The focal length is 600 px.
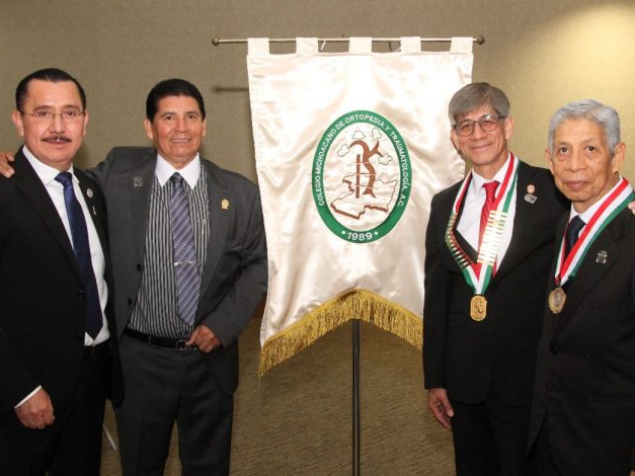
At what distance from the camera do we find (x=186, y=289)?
236 cm

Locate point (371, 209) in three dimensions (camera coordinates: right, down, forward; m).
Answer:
(0.24, -0.13, 2.70)

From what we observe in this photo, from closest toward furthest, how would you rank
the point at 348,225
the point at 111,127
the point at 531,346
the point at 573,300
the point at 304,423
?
the point at 573,300 < the point at 531,346 < the point at 348,225 < the point at 304,423 < the point at 111,127

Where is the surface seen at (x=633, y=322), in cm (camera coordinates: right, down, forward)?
(81, 22, 155)

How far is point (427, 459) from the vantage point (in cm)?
340

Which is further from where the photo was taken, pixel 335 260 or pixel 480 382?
pixel 335 260

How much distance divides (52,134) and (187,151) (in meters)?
0.51

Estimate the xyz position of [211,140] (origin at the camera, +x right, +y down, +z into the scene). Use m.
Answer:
(-1.11, -1.02, 6.31)

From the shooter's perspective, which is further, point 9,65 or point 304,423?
point 9,65

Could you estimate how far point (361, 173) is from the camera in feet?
8.76

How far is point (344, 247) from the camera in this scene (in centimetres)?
273

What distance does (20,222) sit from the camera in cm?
190

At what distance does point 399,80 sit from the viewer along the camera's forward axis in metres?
2.67

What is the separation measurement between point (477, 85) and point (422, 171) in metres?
0.61

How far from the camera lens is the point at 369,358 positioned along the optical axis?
5162mm

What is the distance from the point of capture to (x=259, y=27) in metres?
6.13

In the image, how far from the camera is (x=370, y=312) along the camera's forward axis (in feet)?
9.07

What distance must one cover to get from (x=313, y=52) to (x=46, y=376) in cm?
170

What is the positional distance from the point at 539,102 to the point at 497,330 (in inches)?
187

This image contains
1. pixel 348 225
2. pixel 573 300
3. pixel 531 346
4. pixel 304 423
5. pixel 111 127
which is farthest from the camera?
pixel 111 127

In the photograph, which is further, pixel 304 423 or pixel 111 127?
pixel 111 127

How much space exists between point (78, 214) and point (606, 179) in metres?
1.67

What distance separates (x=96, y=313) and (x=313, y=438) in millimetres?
2002
